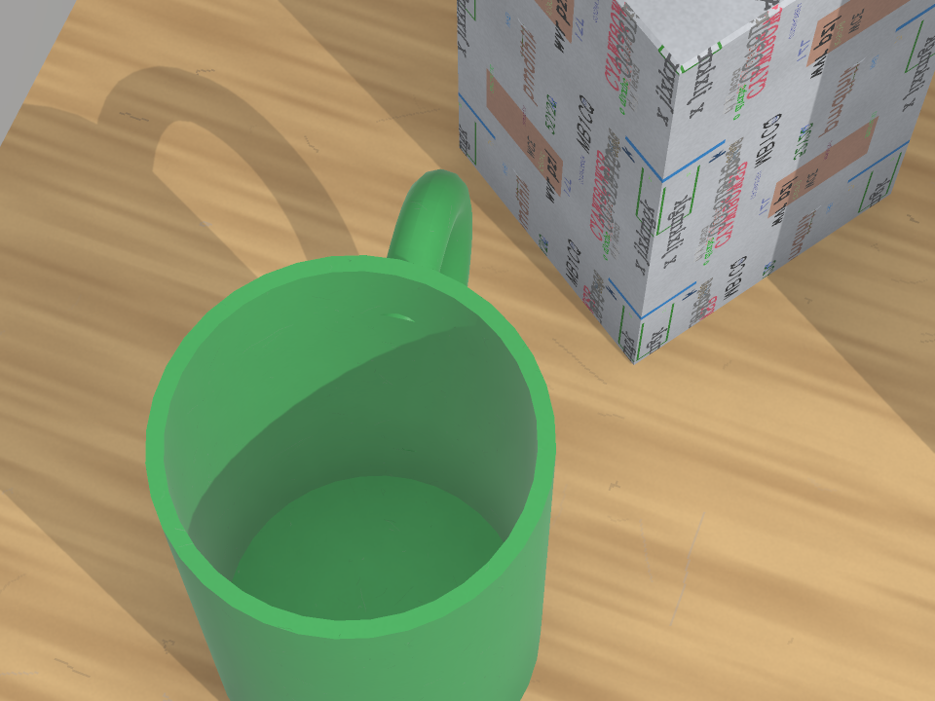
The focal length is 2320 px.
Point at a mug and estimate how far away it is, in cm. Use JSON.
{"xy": [361, 474], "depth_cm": 48.0}
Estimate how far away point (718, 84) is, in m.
0.40
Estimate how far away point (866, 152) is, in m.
0.48
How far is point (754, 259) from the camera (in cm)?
48.7
